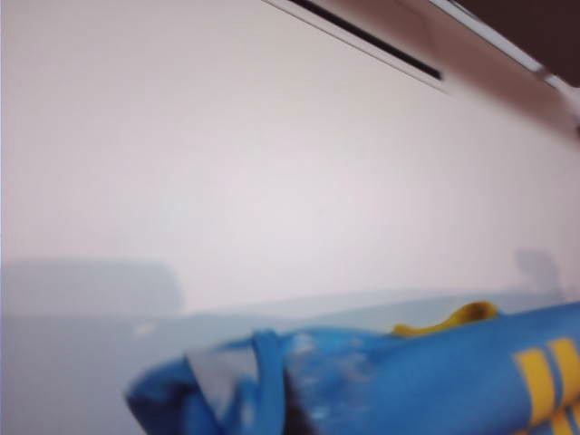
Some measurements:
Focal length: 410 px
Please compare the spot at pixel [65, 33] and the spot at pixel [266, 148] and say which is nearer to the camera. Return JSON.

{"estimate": "spot at pixel [65, 33]"}

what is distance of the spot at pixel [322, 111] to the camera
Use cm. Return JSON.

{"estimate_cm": 32.7}

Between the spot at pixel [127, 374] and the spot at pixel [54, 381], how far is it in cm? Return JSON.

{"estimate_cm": 2.8}

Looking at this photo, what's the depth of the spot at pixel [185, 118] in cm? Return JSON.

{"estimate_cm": 25.0}

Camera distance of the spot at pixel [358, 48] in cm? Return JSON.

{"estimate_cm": 39.2}

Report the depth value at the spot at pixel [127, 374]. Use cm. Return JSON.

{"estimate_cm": 18.2}

